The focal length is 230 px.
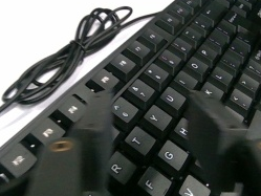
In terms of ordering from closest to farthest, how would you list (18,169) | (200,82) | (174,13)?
(18,169), (200,82), (174,13)

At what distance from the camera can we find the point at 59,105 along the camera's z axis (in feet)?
0.44

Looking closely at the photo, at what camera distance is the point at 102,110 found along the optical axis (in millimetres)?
82

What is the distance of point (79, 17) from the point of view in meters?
0.21

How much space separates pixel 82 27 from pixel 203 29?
0.10 metres

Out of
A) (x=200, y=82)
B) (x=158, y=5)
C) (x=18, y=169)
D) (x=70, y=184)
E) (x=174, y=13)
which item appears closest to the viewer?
(x=70, y=184)

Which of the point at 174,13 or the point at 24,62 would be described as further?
the point at 174,13

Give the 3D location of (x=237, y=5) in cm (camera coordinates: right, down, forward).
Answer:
(10.8, -9.3, 22.6)

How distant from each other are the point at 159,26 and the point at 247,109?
96mm

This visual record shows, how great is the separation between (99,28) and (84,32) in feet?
0.06

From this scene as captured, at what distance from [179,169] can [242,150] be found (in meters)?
0.06

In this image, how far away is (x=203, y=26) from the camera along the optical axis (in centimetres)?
19.6

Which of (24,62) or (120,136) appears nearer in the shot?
(120,136)

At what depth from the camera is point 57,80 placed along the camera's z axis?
16.0 centimetres

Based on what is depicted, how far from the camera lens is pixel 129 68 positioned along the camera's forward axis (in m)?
0.15

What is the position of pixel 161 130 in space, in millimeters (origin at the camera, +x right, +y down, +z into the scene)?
(18, 19, 135)

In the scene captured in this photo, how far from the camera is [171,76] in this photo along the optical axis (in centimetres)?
16.2

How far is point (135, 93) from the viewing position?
0.14 m

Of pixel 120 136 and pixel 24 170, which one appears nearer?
pixel 24 170

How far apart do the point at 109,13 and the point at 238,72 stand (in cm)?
12.4

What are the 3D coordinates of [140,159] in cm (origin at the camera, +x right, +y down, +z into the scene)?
(0.5, 3.4, 12.6)

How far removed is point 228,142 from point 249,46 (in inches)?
6.06

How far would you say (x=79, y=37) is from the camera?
0.18 meters
